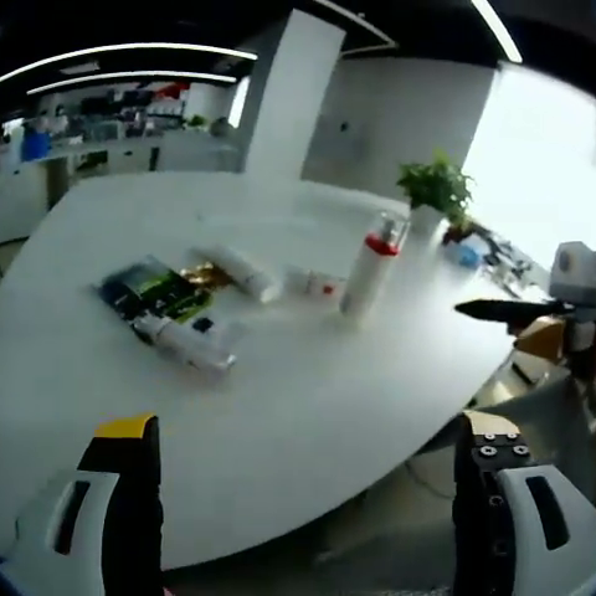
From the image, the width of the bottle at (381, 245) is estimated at 45 mm.
